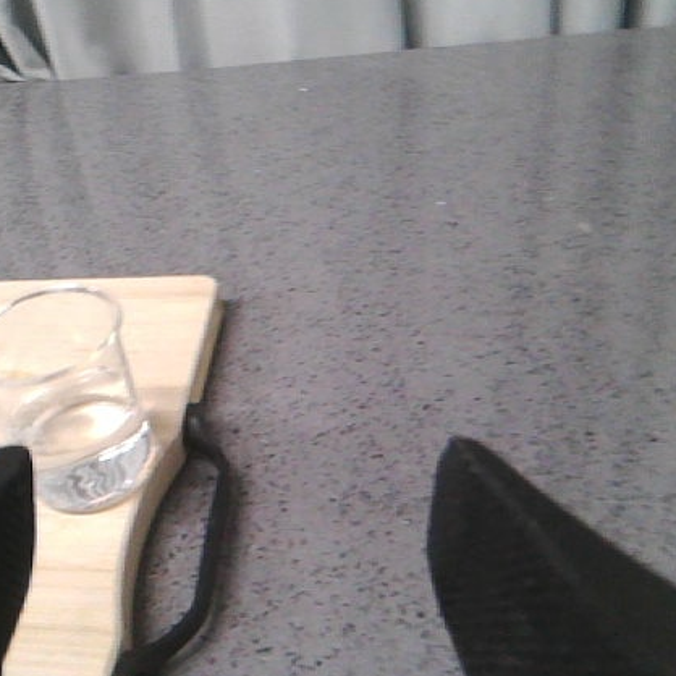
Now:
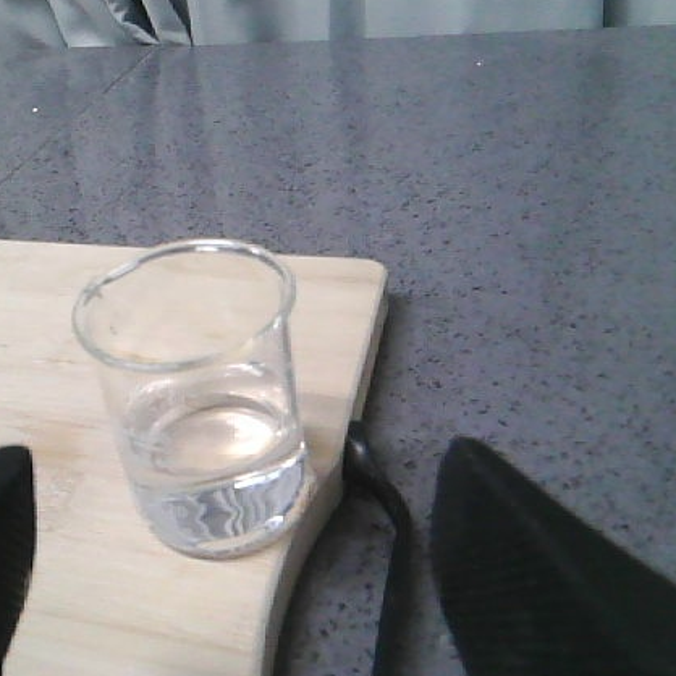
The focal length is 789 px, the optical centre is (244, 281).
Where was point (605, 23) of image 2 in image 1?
[406, 46]
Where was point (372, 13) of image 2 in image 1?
[215, 44]
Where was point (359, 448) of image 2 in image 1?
[195, 422]
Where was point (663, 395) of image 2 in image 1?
[415, 359]
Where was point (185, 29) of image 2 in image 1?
[47, 66]
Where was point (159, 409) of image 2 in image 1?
[38, 411]
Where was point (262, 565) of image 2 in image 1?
[121, 512]
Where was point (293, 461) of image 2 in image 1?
[138, 436]
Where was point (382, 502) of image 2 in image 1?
[211, 458]
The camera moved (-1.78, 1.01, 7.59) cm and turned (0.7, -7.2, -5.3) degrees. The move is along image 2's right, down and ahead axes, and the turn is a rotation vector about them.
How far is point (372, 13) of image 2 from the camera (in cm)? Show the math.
Match in image 1: (215, 44)
Lens distortion: small
With the camera's turn undone = (215, 44) rotated by (-0.7, 7.2, 5.3) degrees = (336, 56)
Shift in y = 56 - 13 = 43 px
Pixels from centre = 56 - 281 = -225 px
Depth = (focal length * move down - pixels from centre * move ahead) / shift = (789 * 1.01 - (-225) * 7.59) / 43 = (796.89 - (-1707.75)) / 43 = 2504.64 / 43 = 58.2 cm
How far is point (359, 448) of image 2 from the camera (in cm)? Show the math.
Match in image 1: (195, 422)
Lens distortion: small
With the camera's turn undone = (195, 422) rotated by (-0.7, 7.2, 5.3) degrees = (281, 431)
Shift in x = 281 - 359 = -78 px
Pixels from centre = 281 - 244 = 37 px
Depth = (focal length * move right - pixels from centre * move ahead) / shift = (789 * (-1.78) - 37 * 7.59) / (-78) = (-1404.42 - 280.83) / (-78) = -1685.25 / (-78) = 21.6 cm
